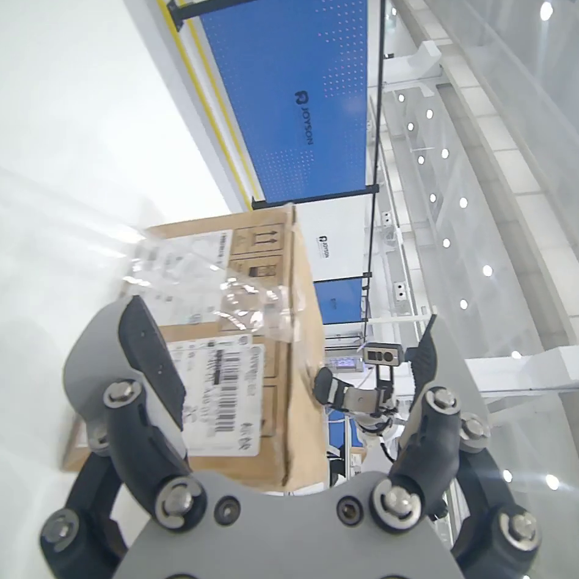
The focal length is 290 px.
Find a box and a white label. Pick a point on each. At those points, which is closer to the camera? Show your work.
Box: pixel (265, 248), depth ≈ 25.9 cm
White label: pixel (222, 371), depth ≈ 20.8 cm
Depths: 20.8 < 25.9
Answer: white label
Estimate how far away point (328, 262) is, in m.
3.357
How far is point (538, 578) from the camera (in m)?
4.282
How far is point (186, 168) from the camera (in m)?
0.414
